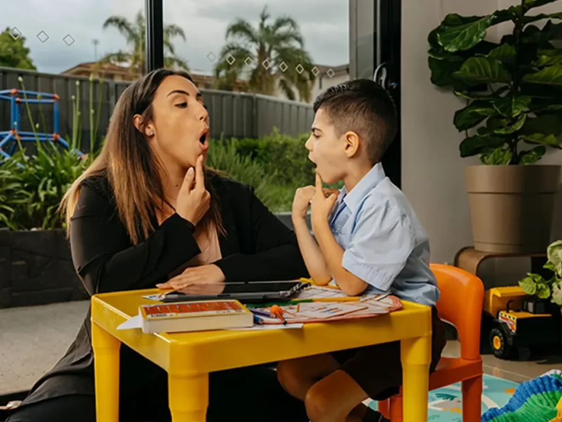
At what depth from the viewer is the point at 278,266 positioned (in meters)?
1.40

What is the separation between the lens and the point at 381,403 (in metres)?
1.47

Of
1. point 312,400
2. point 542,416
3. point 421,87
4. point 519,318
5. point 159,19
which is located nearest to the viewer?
point 312,400

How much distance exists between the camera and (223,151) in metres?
2.62

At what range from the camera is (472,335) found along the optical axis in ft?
4.41

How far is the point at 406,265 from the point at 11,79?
1856 mm

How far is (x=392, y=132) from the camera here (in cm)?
134

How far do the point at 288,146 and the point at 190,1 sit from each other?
2.45 feet

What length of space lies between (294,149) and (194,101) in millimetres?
1431

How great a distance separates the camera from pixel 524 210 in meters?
2.72

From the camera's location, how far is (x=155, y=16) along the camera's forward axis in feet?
6.91

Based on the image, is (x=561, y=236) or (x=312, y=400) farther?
(x=561, y=236)

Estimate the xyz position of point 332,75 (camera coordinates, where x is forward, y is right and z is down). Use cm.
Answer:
(287, 24, -63)

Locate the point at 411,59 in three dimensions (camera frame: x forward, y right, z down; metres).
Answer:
(3.02, 0.63, -0.73)

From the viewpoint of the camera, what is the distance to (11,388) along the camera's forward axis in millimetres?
2129

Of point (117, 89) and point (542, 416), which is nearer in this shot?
point (542, 416)

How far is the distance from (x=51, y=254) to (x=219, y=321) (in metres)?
2.25

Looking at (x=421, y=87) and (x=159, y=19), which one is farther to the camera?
(x=421, y=87)

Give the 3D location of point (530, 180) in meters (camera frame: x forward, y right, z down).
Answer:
(2.71, 1.09, -0.13)

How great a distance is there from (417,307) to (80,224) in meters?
0.70

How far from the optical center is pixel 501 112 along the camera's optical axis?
2.70 m

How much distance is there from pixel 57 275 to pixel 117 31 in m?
1.16

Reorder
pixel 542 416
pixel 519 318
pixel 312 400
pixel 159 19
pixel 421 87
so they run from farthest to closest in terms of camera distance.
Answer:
pixel 421 87 → pixel 519 318 → pixel 159 19 → pixel 542 416 → pixel 312 400
